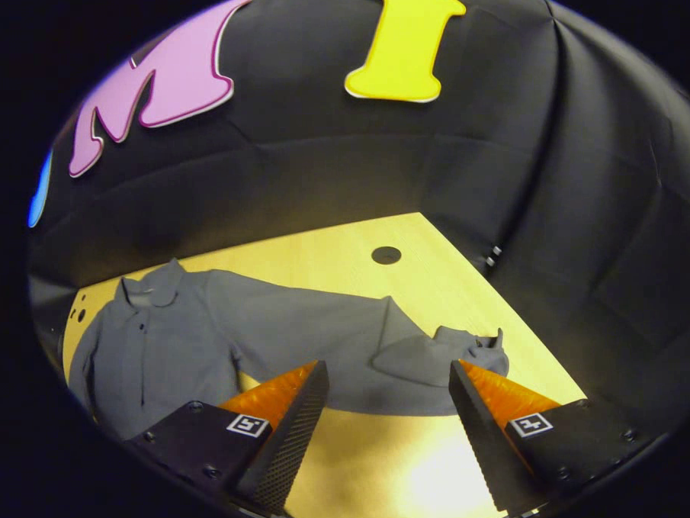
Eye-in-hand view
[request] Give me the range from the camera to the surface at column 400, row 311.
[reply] About 32.0 cm.
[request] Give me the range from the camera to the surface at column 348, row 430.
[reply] About 19.6 cm.
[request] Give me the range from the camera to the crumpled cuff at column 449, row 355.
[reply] About 24.9 cm.
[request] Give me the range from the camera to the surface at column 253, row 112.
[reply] About 27.4 cm.
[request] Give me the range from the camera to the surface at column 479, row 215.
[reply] About 55.7 cm.
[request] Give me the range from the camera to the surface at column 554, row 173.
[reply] About 41.3 cm.
